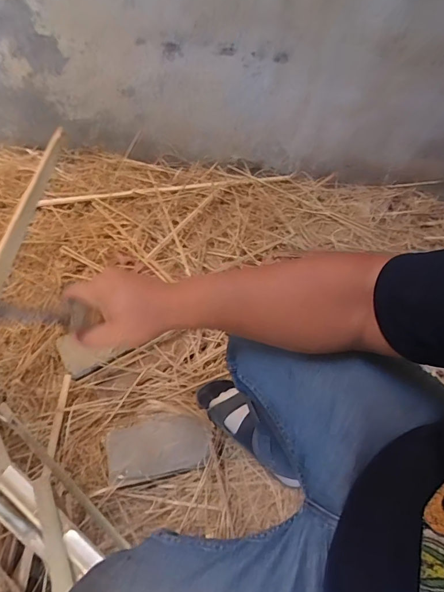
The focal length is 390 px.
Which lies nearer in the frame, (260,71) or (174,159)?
(260,71)

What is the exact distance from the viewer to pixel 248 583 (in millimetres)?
374

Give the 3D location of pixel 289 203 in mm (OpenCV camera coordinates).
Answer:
(211, -289, 1215)

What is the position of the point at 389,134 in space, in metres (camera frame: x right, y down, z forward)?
(0.518, -0.500, 1.210)

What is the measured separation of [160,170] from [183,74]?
28.4 cm

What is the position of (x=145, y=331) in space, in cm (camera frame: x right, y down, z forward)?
(-8.2, 3.8, 41.5)

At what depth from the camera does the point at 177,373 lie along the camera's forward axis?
0.882 m

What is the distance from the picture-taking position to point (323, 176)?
4.080 ft

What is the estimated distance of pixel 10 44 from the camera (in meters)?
0.974

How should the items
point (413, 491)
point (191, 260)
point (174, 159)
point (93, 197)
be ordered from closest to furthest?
point (413, 491), point (191, 260), point (93, 197), point (174, 159)

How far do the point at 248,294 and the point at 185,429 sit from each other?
0.465 meters

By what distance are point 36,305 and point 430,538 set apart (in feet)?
2.993

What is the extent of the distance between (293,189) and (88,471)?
0.966 meters

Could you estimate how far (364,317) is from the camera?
39.3 cm

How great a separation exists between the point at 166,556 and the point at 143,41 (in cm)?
104.8

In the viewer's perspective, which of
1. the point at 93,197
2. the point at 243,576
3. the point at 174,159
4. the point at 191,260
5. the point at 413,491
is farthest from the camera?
the point at 174,159

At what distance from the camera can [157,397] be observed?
84.9cm

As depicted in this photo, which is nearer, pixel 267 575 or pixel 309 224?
pixel 267 575

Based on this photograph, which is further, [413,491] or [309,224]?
[309,224]

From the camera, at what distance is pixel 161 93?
108.3 centimetres

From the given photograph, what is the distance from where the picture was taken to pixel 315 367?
1.535 ft

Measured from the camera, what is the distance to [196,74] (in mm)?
1021

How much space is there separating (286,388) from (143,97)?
0.962m
